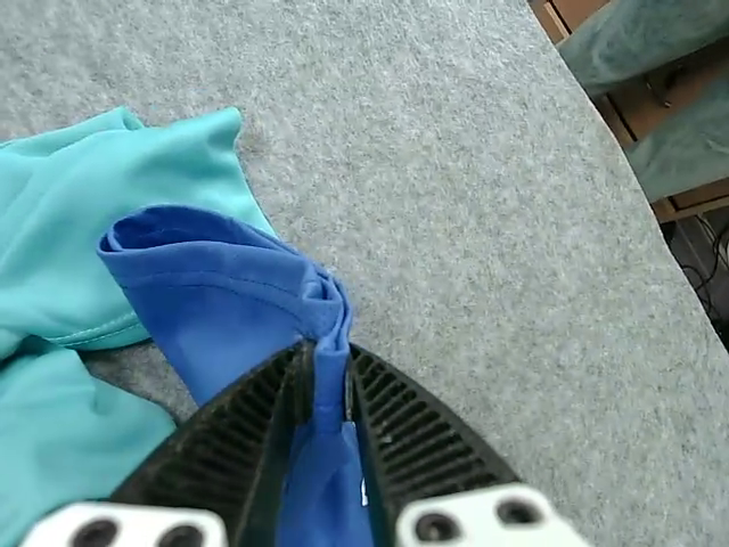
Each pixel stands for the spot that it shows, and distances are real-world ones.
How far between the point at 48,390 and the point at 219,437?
0.137 meters

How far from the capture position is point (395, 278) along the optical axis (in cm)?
28.0

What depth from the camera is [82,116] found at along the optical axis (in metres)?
0.243

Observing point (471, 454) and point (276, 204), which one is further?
point (276, 204)

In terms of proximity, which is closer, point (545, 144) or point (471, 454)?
point (471, 454)

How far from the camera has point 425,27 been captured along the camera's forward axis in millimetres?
307

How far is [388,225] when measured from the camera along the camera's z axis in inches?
11.13

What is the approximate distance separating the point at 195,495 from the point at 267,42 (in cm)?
24.8

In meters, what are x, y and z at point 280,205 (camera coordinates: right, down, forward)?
(-0.037, -0.032, 0.265)

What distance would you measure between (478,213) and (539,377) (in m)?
0.101

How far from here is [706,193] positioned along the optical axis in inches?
37.77

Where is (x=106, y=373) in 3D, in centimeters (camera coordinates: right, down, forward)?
(-11.0, 4.6, 23.1)

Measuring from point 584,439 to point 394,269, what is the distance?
15.2 cm

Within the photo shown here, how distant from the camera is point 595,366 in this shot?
31.3 centimetres

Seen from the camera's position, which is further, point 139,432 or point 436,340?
point 436,340

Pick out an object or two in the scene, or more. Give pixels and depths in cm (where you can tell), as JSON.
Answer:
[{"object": "teal shirt", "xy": [68, 228], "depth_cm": 20.6}, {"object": "blue shirt", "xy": [218, 296]}]

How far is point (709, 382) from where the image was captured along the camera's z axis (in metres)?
0.339

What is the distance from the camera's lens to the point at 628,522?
307 mm
